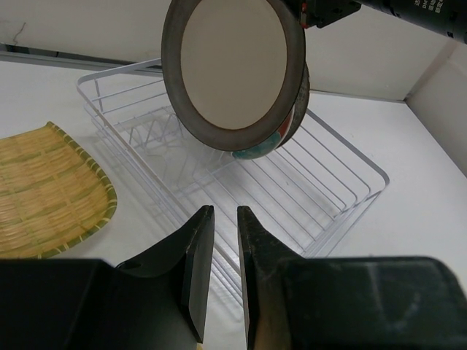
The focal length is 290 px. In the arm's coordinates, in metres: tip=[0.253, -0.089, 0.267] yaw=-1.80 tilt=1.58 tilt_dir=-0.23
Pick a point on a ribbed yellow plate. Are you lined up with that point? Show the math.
Ribbed yellow plate: at (59, 197)
Where the gripper would land if lowered vertically: (174, 324)
Gap right in the image ≈ -0.180 m
Gap up in the image ≈ 0.149 m
Image right, in the arm's axes = (cos(yaw), sin(yaw)) = (cos(-1.80), sin(-1.80)) = (-0.227, -0.974)
Image up, in the arm's axes = (-sin(yaw), cos(yaw)) = (0.974, -0.227)
Move = gap right * image right + gap up * image up = -0.180 * (-0.227, -0.974) + 0.149 * (0.974, -0.227) = (0.186, 0.141) m
New position = tip + move = (0.253, -0.089) + (0.186, 0.141) = (0.439, 0.052) m
Distance to move = sqrt(0.186^2 + 0.141^2) = 0.233 m
Lined up (within 0.02 m)? 0.233 >= 0.02, so no
